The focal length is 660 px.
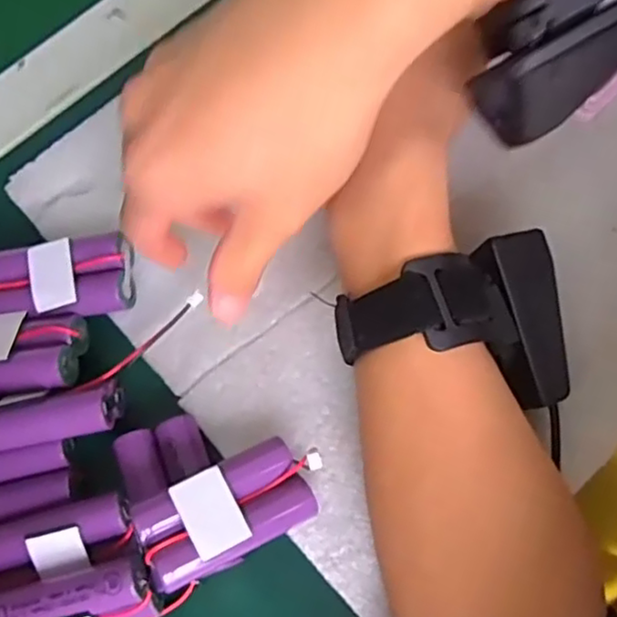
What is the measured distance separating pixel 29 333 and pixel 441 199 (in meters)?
0.184

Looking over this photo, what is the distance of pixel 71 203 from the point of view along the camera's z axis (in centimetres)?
32.6

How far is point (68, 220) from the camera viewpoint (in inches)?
12.76

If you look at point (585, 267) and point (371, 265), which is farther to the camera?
point (585, 267)

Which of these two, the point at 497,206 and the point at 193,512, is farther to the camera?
the point at 497,206

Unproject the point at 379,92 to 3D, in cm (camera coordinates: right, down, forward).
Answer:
(2.1, -6.3, 19.8)

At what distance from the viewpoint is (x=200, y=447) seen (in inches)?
10.99

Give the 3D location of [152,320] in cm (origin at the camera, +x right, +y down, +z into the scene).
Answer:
(-7.1, 0.6, 30.1)

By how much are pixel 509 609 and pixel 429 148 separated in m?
0.162

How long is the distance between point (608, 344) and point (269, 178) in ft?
0.563

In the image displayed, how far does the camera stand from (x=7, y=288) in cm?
30.2

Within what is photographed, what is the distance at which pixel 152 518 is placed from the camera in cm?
24.4

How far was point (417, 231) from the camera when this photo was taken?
24.1 centimetres

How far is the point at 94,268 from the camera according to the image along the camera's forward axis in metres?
0.297

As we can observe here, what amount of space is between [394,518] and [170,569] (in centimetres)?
8.5

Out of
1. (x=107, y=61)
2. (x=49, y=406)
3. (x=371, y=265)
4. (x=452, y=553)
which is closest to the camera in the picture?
(x=452, y=553)

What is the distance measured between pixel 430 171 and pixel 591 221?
0.106 meters

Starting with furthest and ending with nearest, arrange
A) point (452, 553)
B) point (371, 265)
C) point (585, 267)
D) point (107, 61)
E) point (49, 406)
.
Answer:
point (107, 61) > point (585, 267) > point (49, 406) > point (371, 265) > point (452, 553)

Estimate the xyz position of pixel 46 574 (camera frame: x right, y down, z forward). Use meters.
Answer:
(-0.104, 0.105, 0.254)

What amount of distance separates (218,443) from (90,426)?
5.3 cm

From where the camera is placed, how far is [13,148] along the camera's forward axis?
0.345 meters

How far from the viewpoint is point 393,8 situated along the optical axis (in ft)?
0.608

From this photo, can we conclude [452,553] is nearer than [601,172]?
Yes
